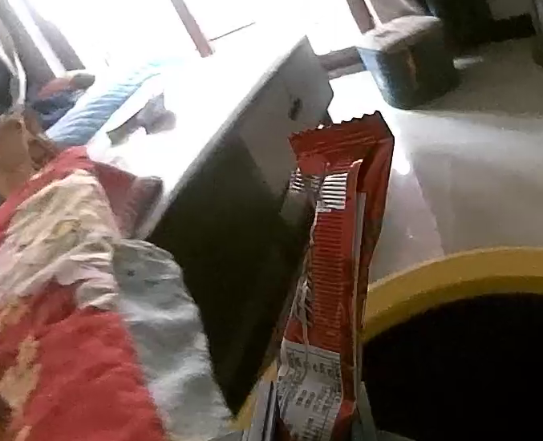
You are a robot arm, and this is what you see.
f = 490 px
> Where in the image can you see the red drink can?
I'd need a view that shows the red drink can, and this one doesn't.
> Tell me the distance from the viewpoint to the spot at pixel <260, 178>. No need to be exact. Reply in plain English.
Looking through the camera, the spot at pixel <260, 178> is about 1.1 m away.
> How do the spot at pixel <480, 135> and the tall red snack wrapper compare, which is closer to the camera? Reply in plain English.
Measured from the camera, the closer of the spot at pixel <480, 135> and the tall red snack wrapper is the tall red snack wrapper.
